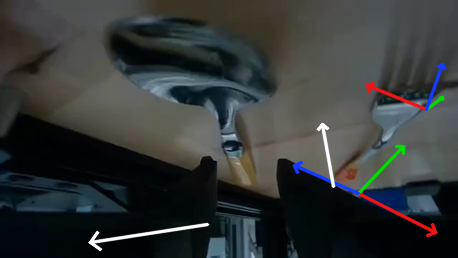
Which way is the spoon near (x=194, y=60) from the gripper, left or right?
left
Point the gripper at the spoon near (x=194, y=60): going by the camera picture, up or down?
up
